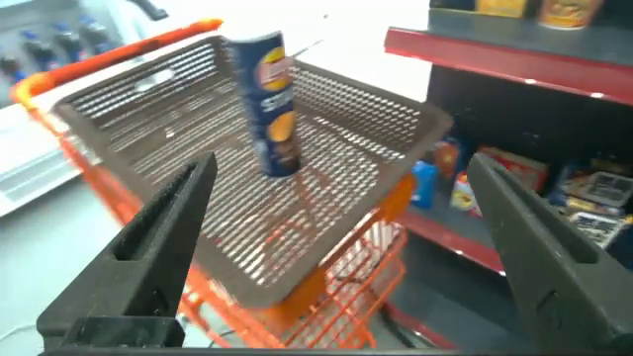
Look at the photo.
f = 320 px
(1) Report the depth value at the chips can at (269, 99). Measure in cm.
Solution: 39.3 cm.
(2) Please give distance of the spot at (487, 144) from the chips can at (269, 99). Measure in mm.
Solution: 524 mm.
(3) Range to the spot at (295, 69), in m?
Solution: 0.543 m.
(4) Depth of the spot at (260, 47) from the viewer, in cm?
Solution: 34.7 cm.
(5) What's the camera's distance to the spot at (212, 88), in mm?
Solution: 635 mm.
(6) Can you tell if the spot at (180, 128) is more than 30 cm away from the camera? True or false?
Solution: True.
